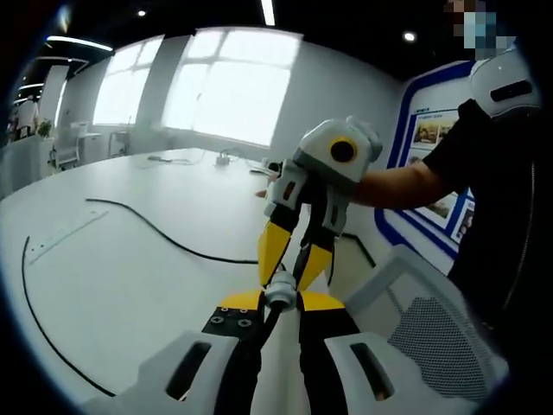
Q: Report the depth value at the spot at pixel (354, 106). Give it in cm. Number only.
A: 197.2
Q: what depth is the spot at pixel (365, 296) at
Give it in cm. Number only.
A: 26.3
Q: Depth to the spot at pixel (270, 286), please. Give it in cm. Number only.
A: 11.5
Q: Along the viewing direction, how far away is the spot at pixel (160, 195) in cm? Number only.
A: 51.3
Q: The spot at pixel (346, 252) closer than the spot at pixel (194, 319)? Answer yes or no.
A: no
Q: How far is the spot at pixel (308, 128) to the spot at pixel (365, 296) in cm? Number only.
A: 221.1
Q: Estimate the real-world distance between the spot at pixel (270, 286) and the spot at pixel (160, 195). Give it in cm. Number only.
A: 56.5
